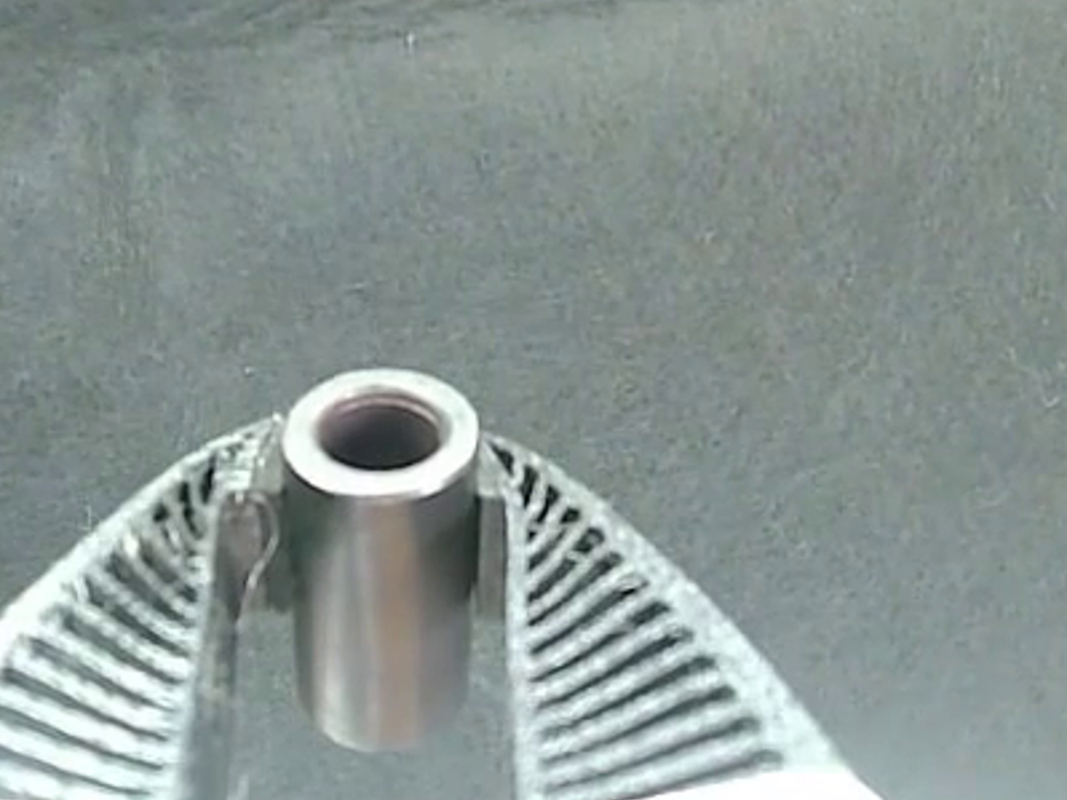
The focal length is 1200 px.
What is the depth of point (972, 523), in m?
0.32
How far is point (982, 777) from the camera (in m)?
0.30
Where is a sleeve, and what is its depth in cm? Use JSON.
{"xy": [381, 587], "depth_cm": 12.3}
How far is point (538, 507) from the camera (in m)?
0.12
